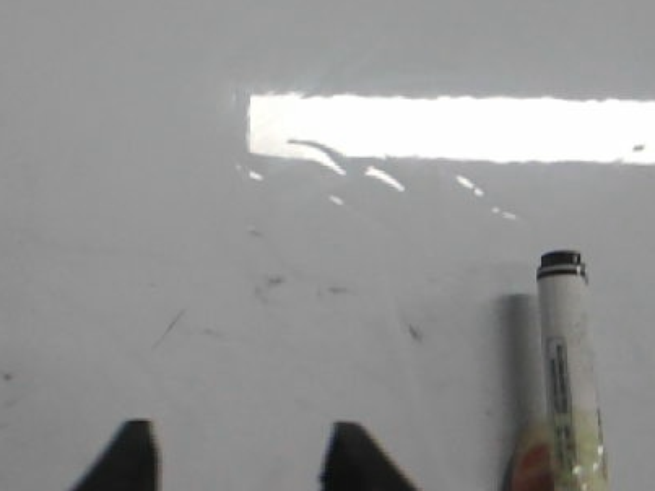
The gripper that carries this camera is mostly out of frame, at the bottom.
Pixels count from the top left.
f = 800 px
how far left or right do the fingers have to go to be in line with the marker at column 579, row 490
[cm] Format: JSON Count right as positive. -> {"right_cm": 10.3}
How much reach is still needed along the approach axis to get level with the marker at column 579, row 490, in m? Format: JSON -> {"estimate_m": 0.103}
